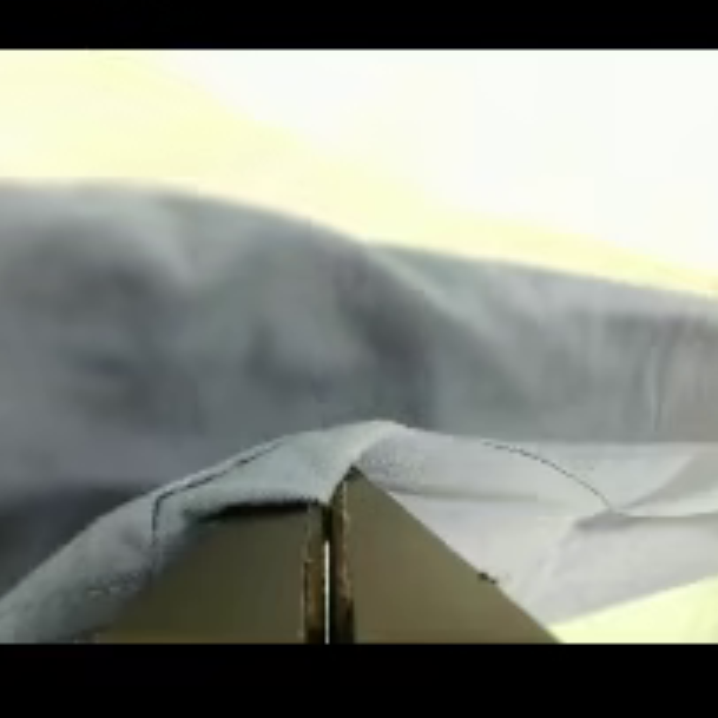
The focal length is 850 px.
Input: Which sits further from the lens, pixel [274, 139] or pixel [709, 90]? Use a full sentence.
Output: Given pixel [709, 90] and pixel [274, 139], the farther one from the lens is pixel [709, 90].
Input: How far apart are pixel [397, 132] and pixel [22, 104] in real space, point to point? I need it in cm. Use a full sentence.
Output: The actual distance between pixel [397, 132] and pixel [22, 104] is close to 11.1 cm.
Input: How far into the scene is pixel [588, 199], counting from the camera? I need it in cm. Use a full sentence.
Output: Measured from the camera, pixel [588, 199] is 32.4 cm away.
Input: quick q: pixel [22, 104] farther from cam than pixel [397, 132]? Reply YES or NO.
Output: NO.
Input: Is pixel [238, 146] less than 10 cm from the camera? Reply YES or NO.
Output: NO.
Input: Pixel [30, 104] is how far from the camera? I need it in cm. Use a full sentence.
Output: The range from the camera to pixel [30, 104] is 18.9 cm.
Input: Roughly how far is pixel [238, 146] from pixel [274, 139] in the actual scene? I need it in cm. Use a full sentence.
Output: Between pixel [238, 146] and pixel [274, 139], the distance is 1.1 cm.
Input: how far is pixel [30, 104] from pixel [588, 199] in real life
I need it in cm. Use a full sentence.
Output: A straight line from pixel [588, 199] to pixel [30, 104] would be 21.0 cm long.
